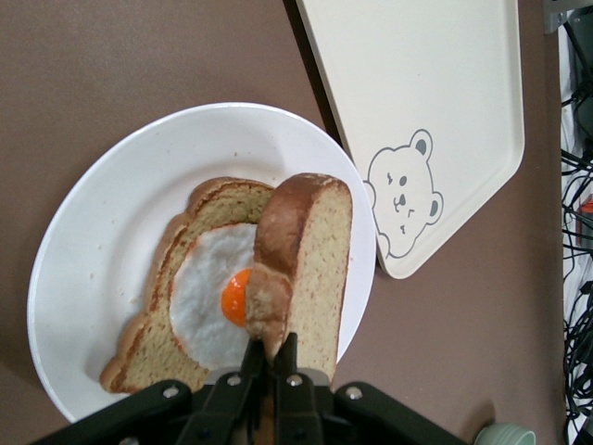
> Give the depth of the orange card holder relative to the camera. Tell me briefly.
This photo doesn't show any orange card holder.
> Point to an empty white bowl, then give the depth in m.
I can't find the empty white bowl in this picture.
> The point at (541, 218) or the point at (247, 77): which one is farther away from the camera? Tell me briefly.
The point at (541, 218), by depth.
